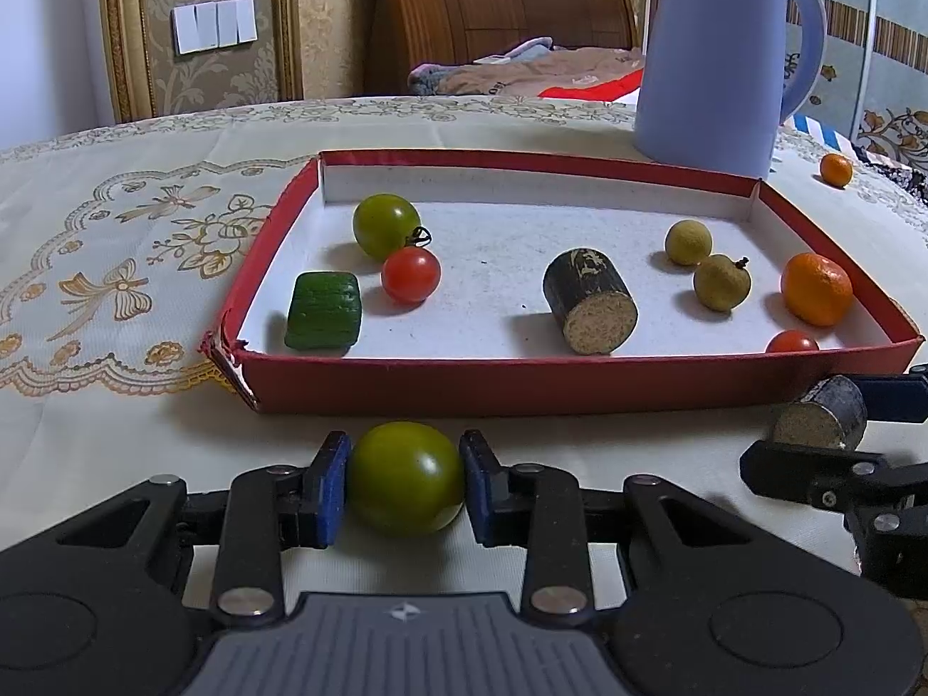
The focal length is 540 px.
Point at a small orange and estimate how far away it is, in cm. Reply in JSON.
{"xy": [814, 284], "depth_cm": 22.2}
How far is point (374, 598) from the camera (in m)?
0.06
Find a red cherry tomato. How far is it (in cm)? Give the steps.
Pixel: (410, 275)
Edges: (389, 295), (431, 253)
Size in pixels = √((431 - 389)² + (295 - 253)²) = 59 px
Actual size ≈ 2.7 cm
Distance from the camera = focal length × actual size / size in pixels = 540 × 2.7 / 59 = 24.7 cm
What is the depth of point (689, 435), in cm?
17.7
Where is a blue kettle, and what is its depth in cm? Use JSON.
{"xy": [715, 97], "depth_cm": 38.9}
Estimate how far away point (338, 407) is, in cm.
18.3
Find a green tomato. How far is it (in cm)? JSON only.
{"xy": [402, 471], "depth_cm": 13.0}
